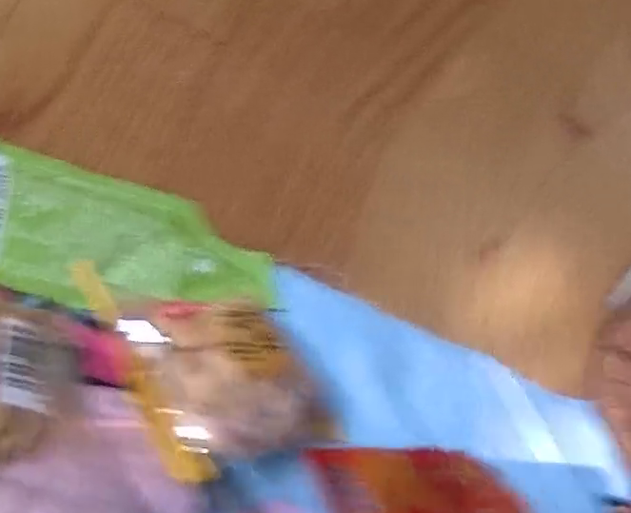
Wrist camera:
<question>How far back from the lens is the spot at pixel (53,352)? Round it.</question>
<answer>About 0.17 m.</answer>
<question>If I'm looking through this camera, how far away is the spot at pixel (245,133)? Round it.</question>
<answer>About 0.29 m.</answer>
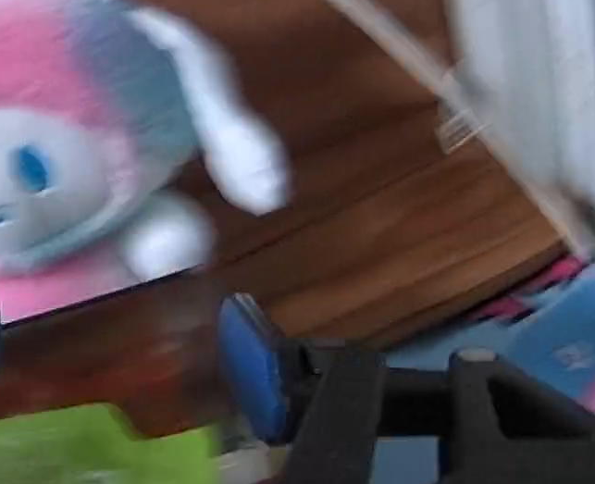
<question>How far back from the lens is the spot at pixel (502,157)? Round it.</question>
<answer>About 0.40 m.</answer>
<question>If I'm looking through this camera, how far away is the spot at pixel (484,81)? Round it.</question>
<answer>About 0.41 m.</answer>
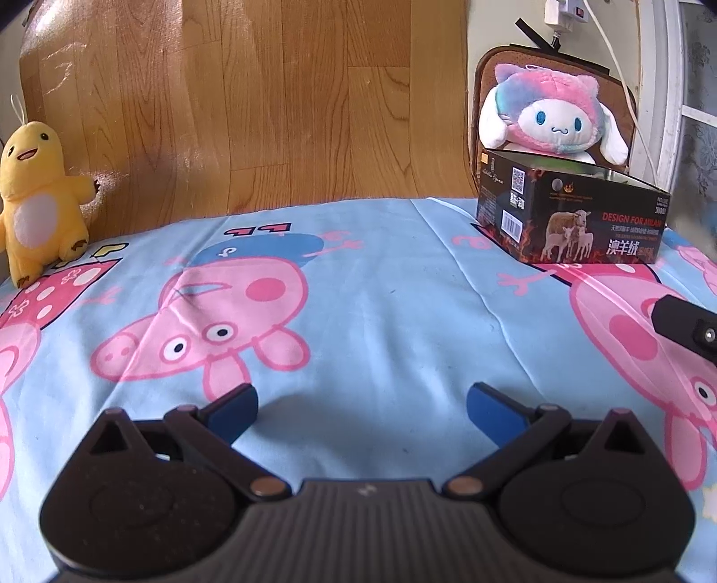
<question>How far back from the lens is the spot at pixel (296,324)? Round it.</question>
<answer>About 0.20 m.</answer>
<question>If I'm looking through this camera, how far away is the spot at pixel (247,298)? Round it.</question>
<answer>About 0.22 m.</answer>
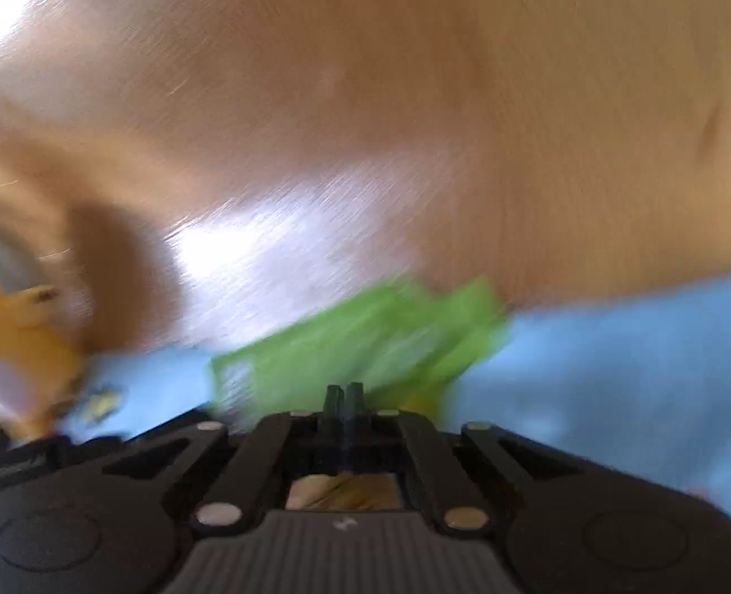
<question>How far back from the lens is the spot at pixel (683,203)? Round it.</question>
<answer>About 0.11 m.</answer>
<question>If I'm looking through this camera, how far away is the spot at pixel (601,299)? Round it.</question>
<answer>About 0.13 m.</answer>
